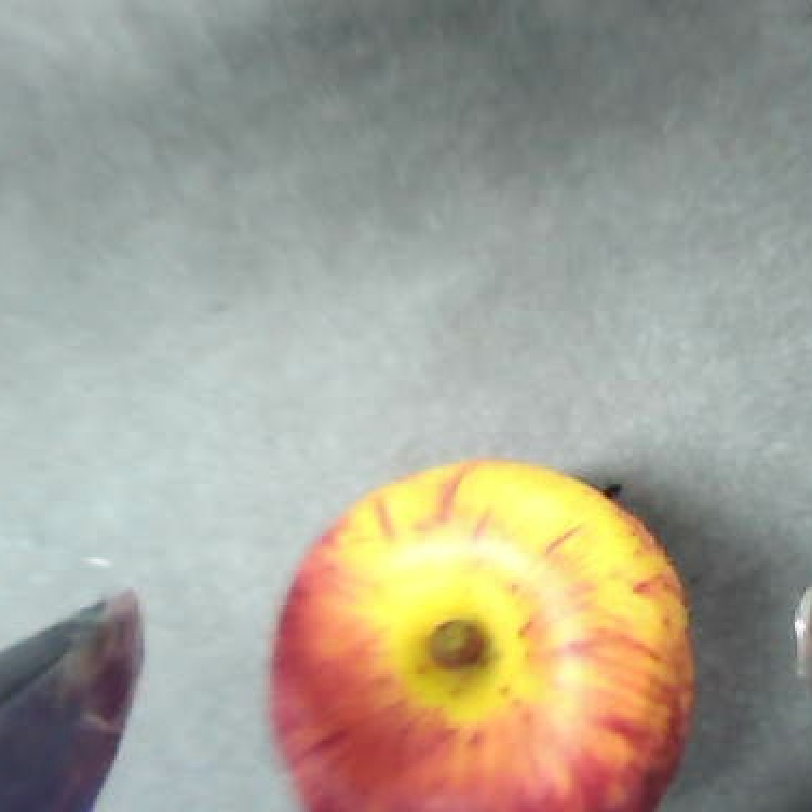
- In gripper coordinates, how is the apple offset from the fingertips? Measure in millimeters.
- right by 2 mm; down by 11 mm; forward by 3 mm
